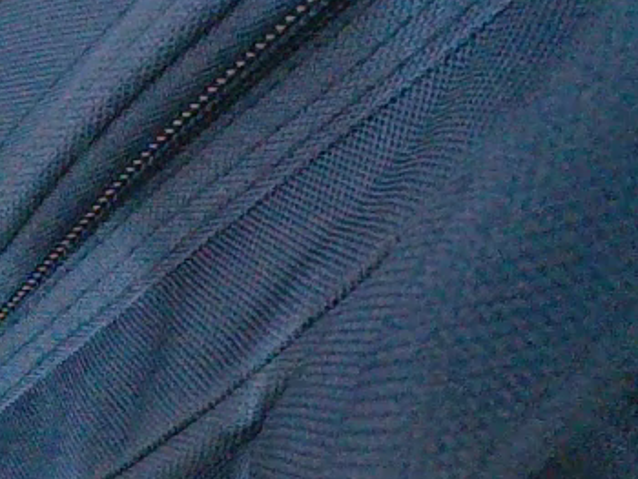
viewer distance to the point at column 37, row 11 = 10 centimeters
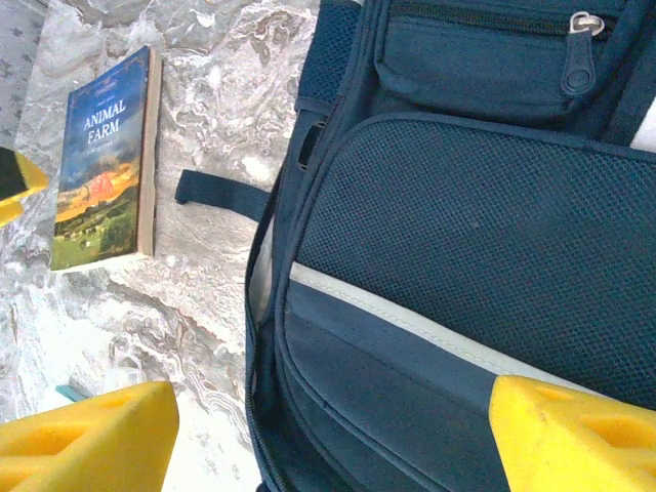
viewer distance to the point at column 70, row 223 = 41 centimeters
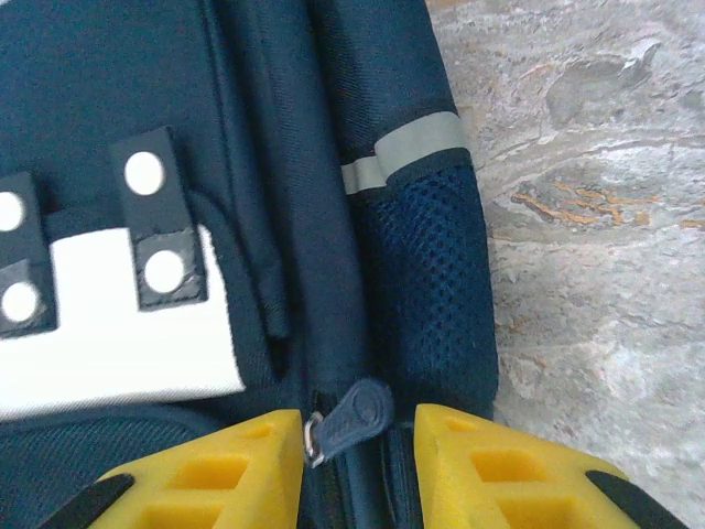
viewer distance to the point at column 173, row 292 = 14 centimeters
